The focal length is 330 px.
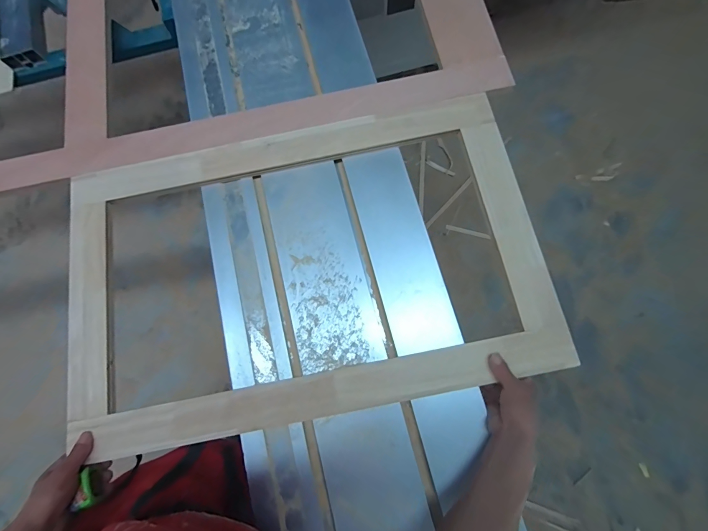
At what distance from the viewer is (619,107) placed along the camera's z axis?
1593 mm

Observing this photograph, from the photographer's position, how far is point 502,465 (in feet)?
1.450

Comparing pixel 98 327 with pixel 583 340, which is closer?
pixel 98 327

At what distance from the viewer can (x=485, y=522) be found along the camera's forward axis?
0.407 metres

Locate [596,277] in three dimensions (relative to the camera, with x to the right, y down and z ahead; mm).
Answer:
(1039, 51, 1438)

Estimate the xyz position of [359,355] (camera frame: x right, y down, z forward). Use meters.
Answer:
(0.009, 0.149, 0.553)

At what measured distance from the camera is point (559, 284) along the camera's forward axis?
1.407m

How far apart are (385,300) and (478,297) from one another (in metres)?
0.876

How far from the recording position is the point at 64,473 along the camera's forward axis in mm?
478

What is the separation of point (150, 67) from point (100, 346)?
59.39 inches

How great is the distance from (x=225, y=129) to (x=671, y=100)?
76.19 inches

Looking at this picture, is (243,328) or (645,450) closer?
(243,328)

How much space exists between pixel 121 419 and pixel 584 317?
161.1 cm

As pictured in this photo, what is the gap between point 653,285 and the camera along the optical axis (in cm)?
142.2

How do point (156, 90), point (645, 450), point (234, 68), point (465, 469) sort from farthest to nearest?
point (156, 90)
point (645, 450)
point (234, 68)
point (465, 469)

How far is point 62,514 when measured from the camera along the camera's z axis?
462 millimetres

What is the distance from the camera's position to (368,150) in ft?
2.078

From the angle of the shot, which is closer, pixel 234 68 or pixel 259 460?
pixel 259 460

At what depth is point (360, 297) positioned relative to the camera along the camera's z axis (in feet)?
1.898

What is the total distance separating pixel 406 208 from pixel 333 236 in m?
0.140

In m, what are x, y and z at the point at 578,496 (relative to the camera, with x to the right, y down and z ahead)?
(0.835, 0.857, 1.245)

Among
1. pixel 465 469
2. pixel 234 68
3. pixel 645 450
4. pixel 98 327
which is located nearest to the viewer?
pixel 465 469

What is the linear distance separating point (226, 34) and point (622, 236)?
170.6cm
